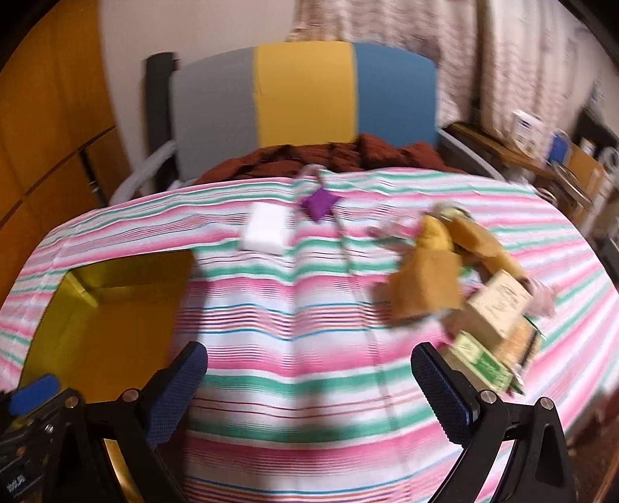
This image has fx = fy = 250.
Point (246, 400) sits 0.172 meters from the camera.
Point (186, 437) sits 0.142 meters from the camera.
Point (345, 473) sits 0.128 meters from the camera.
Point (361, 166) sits 0.724 meters from the camera.
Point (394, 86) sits 0.769 meters from the camera.
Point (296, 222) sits 0.360 meters from the camera.
